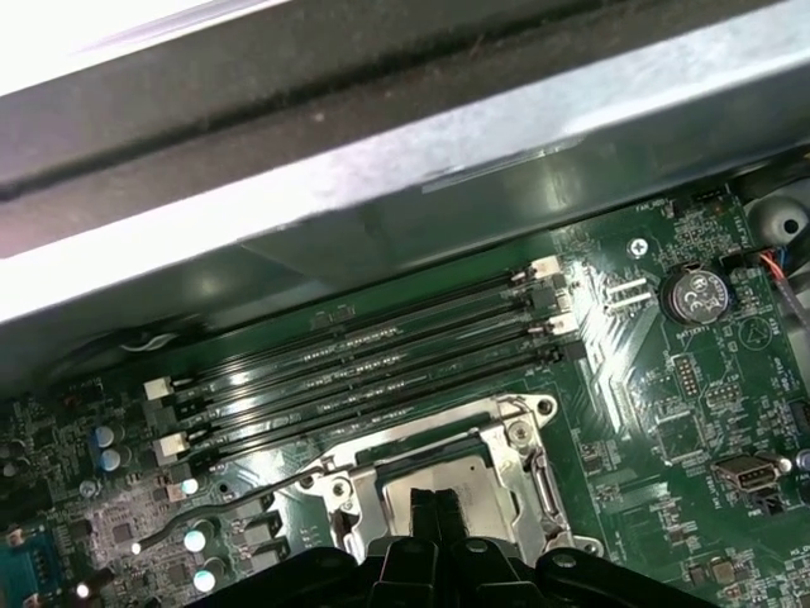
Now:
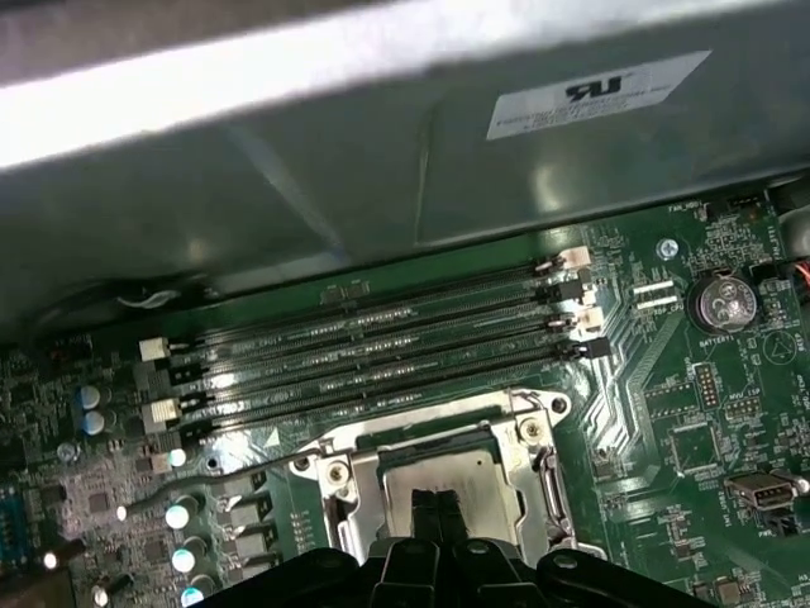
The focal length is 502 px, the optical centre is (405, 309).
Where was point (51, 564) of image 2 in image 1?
[83, 593]
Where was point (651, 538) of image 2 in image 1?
[644, 526]
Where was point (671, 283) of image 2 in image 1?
[644, 280]
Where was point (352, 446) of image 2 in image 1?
[352, 462]
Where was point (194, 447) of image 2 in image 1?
[205, 475]
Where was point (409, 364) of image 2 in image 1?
[399, 380]
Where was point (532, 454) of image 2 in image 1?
[522, 455]
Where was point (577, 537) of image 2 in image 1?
[573, 531]
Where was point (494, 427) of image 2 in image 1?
[483, 433]
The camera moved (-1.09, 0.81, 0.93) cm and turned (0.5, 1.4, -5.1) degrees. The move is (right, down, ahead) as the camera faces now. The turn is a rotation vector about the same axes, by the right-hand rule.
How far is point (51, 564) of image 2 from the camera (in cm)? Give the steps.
Same point in image 1: (83, 593)
Lens distortion: small
Without the rotation = (83, 593) rotated by (-0.5, -1.4, 5.1) degrees = (39, 573)
Parallax in x = 39 - 51 = -12 px
Pixels from centre = 39 - 405 = -366 px
Depth = (focal length · move right - pixels from centre · move ahead) / parallax = (502 · (-1.09) - (-366) · 0.93) / (-12) = (-547.18 - (-340.38)) / (-12) = -206.8 / (-12) = 17.2 cm
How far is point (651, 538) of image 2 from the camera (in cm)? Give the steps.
Same point in image 1: (644, 526)
Lens distortion: small
Without the rotation = (644, 526) rotated by (-0.5, -1.4, 5.1) degrees = (610, 549)
Parallax in x = 610 - 651 = -41 px
Pixels from centre = 610 - 405 = 205 px
Depth = (focal length · move right - pixels from centre · move ahead) / parallax = (502 · (-1.09) - 205 · 0.93) / (-41) = (-547.18 - 190.65) / (-41) = -737.83 / (-41) = 18.0 cm
